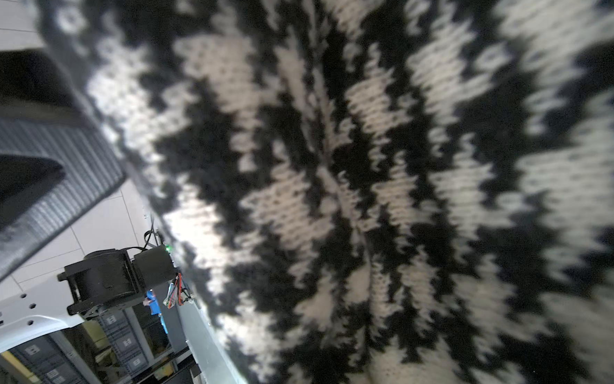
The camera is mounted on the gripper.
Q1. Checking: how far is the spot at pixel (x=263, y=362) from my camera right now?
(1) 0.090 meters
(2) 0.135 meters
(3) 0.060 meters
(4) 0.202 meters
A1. 3

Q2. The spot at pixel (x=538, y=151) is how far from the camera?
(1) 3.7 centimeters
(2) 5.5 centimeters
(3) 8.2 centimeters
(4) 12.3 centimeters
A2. 2

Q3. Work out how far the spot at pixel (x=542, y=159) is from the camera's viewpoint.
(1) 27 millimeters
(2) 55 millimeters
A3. 2

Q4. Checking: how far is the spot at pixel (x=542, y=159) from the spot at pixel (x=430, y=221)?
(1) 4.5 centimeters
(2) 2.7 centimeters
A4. 2

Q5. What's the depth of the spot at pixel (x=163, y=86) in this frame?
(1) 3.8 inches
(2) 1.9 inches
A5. 2

